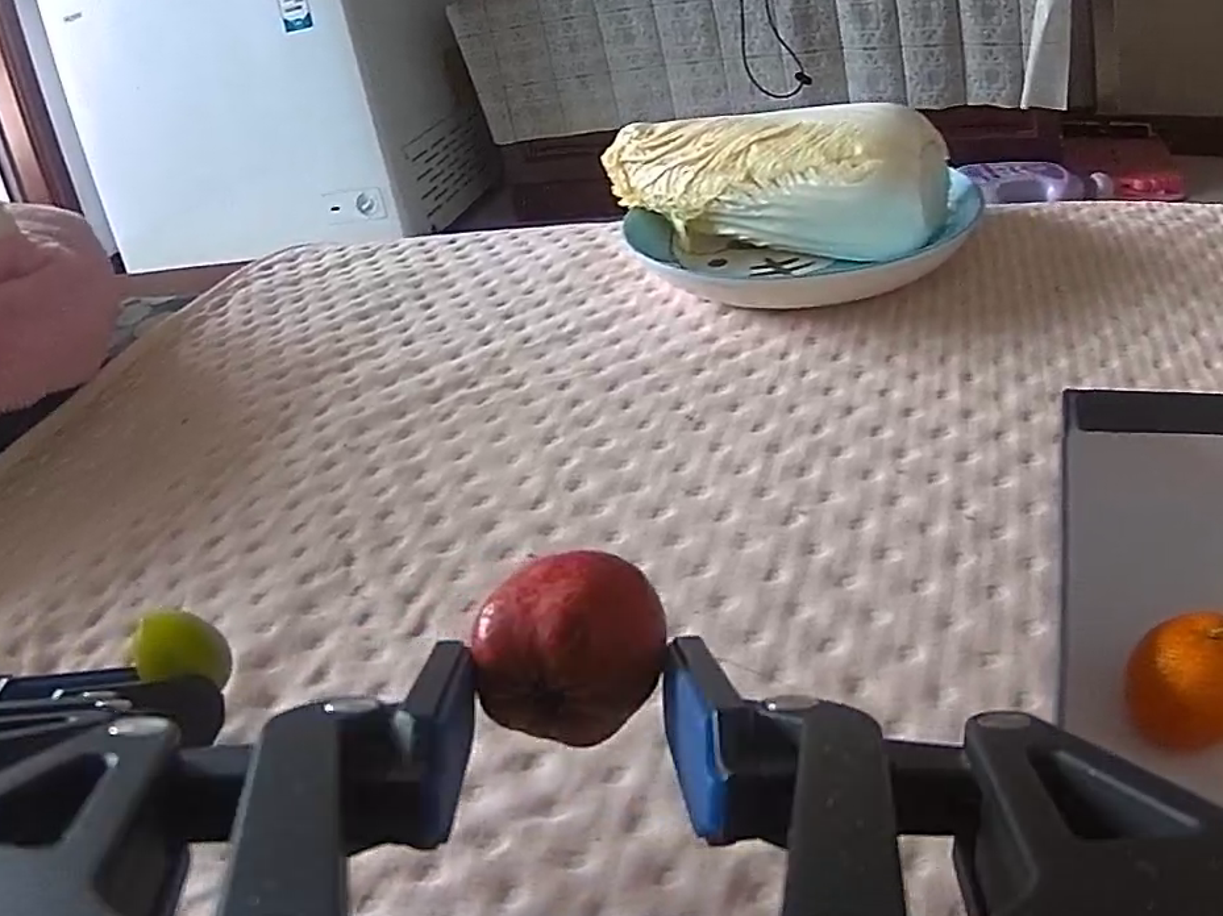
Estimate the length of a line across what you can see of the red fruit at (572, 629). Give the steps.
Real size ≈ 2.9 cm
Opposite edges: (545, 738), (592, 551)
Size in the image = √((592 - 545)² + (738 - 551)²) = 193 px
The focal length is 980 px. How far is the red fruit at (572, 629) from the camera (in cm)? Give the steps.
Distance from the camera = focal length · real size / size in the image = 980 · 2.9 / 193 = 14.7 cm
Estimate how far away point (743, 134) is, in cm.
50.6
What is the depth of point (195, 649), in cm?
24.7
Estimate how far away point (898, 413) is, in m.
0.389
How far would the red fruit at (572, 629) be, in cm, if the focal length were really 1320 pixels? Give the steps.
Distance from the camera = focal length · real size / size in the image = 1320 · 2.9 / 193 = 19.8 cm
